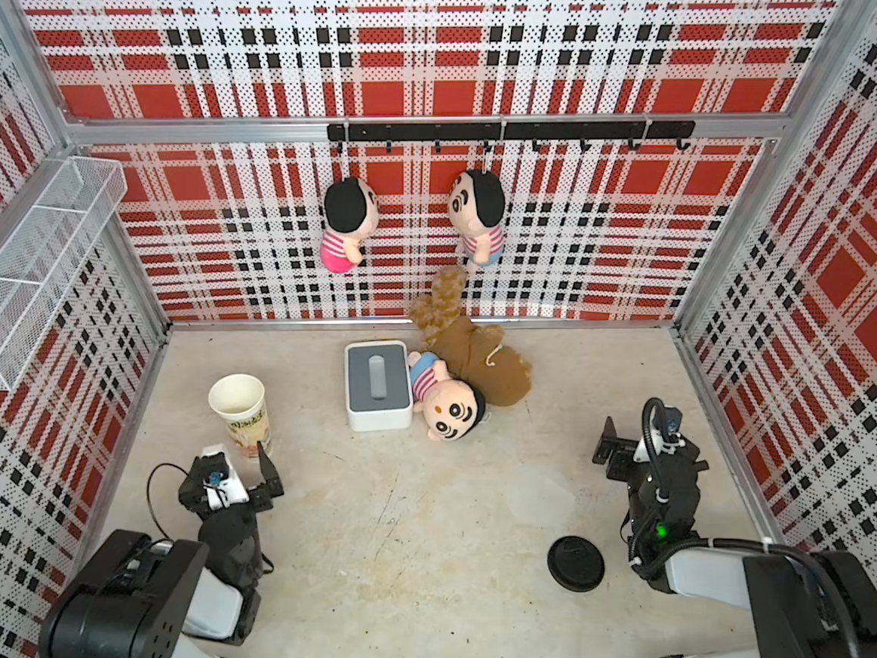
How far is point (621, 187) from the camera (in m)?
1.04
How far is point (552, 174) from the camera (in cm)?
101.6
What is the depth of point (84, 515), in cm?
99.4
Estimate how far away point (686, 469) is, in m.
0.70
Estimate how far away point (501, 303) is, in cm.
128.6
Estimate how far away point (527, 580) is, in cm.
88.2
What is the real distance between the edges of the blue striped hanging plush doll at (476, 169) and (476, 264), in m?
0.16
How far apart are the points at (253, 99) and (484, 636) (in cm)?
91.5
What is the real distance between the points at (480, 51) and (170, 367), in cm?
85.3
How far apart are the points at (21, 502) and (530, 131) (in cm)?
98.3
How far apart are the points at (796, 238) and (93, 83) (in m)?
1.18
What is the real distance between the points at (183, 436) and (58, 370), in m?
0.24
